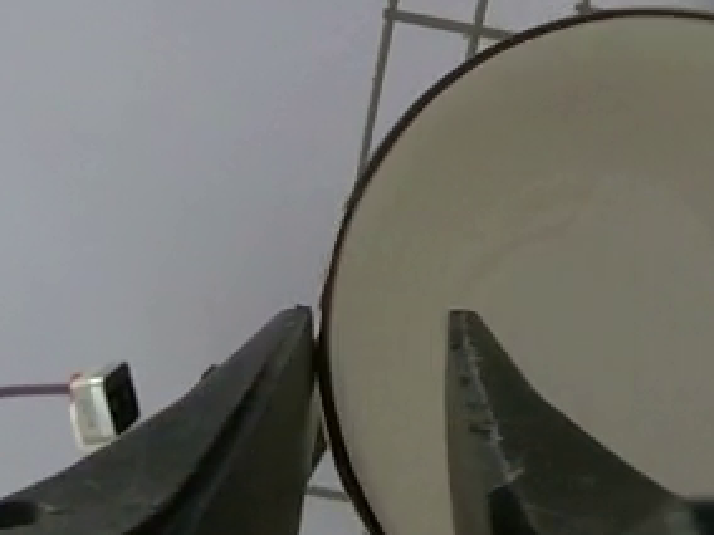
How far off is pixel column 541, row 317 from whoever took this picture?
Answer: 6.6 inches
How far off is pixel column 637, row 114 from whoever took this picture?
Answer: 6.5 inches
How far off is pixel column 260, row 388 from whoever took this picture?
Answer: 4.5 inches
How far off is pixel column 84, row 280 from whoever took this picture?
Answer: 34.7 inches
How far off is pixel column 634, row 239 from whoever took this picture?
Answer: 6.6 inches
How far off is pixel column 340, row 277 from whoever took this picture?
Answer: 6.3 inches
